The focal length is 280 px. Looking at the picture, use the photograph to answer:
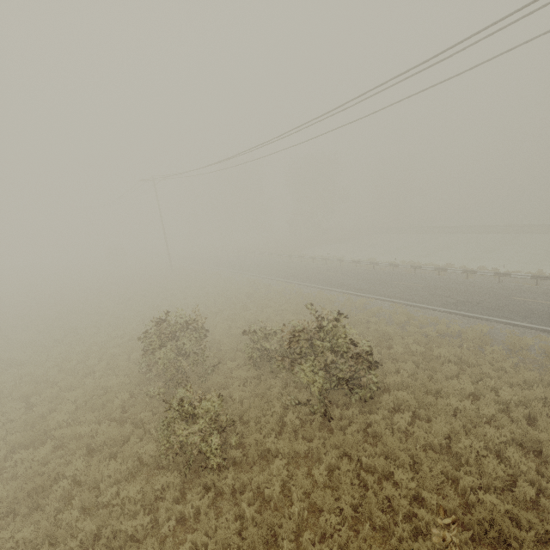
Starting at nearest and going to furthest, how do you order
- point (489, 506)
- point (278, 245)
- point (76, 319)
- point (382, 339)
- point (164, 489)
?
point (489, 506)
point (164, 489)
point (382, 339)
point (76, 319)
point (278, 245)

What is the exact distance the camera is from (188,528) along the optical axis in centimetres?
653

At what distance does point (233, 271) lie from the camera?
33.5m

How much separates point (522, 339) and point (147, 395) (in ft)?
51.8

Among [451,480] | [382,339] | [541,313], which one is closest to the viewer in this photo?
[451,480]

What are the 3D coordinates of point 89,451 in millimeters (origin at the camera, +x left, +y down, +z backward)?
(6119, 5835, -9086)

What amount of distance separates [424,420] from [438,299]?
38.6 feet

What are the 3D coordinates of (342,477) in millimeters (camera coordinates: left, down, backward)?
(-1626, 4878, -6629)

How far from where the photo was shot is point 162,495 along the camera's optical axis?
720cm

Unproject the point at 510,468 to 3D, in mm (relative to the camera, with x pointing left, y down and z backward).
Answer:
(-5706, 4688, -6652)

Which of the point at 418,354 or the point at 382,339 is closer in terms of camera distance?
the point at 418,354

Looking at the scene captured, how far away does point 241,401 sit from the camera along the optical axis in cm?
1062

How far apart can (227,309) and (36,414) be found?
11.4 metres

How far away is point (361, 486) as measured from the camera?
708 cm

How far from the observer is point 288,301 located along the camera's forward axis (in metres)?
20.1

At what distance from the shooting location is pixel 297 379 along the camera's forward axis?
38.1 feet

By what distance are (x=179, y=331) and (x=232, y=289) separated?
13.0m

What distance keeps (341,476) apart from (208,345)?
9.95 metres

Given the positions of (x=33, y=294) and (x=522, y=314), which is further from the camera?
(x=33, y=294)

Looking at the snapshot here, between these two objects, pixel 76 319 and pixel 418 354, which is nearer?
pixel 418 354

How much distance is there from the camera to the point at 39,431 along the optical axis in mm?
9594
